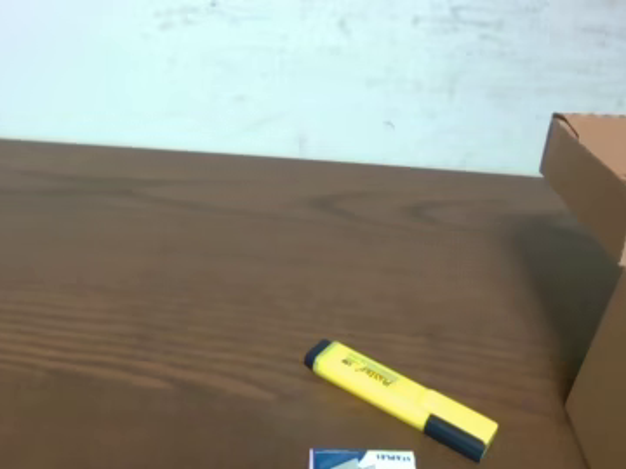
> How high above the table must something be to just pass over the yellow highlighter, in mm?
16
